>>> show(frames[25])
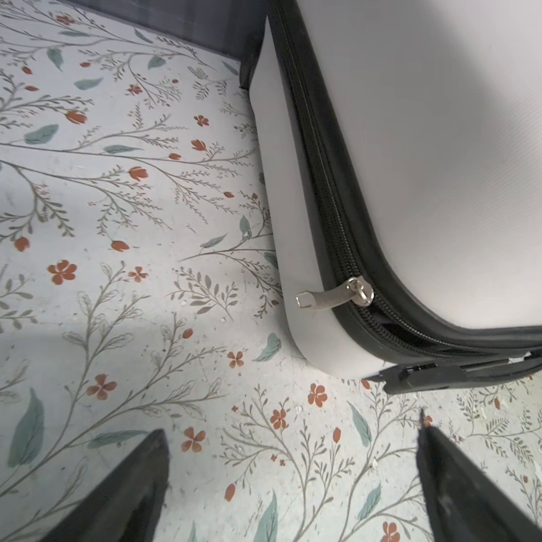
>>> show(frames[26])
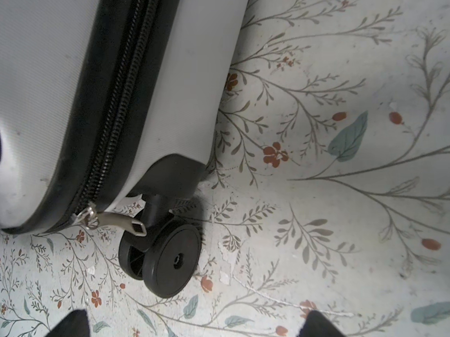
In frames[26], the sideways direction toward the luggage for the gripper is left.
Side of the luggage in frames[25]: right.
